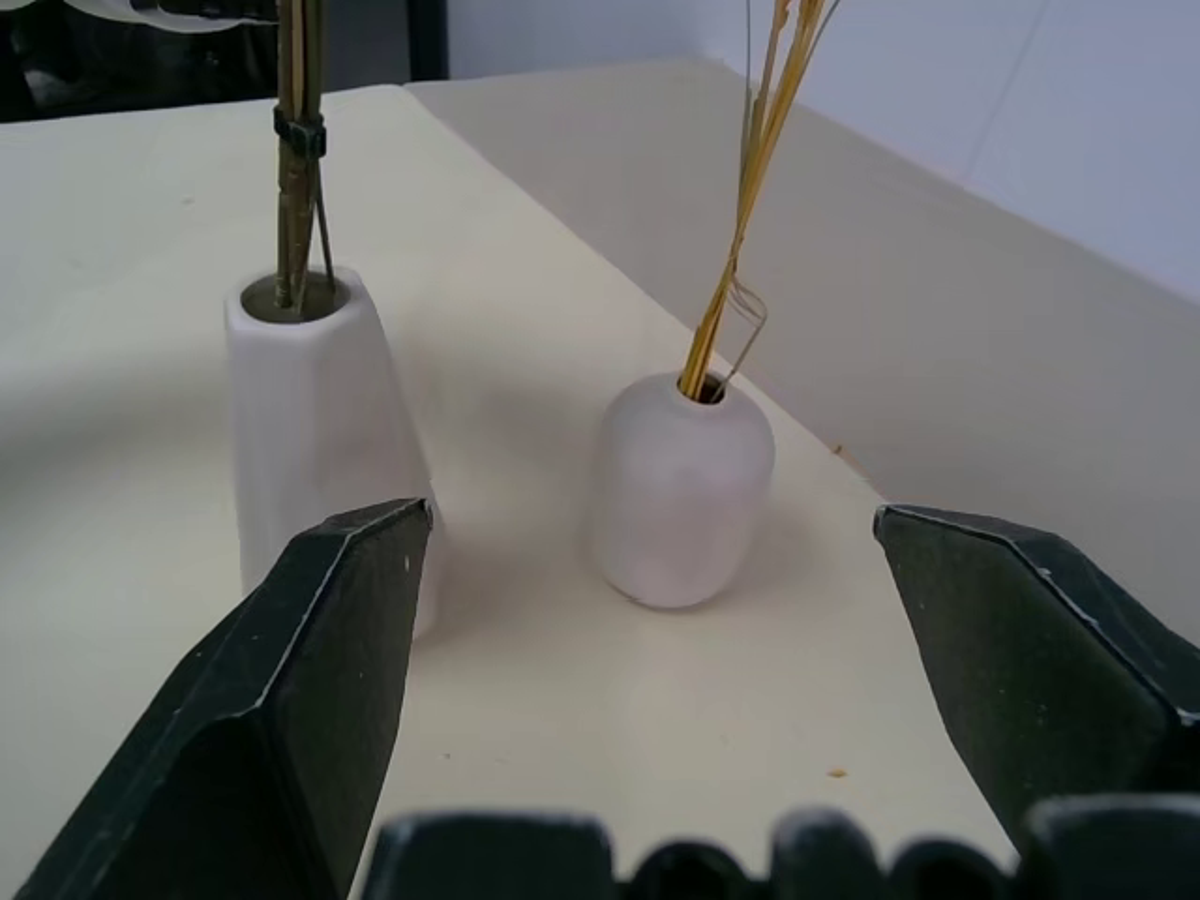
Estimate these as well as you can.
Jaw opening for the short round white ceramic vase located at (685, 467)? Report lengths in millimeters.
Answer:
roughly 66 millimeters
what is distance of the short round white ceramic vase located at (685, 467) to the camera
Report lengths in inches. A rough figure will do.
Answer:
roughly 11 inches
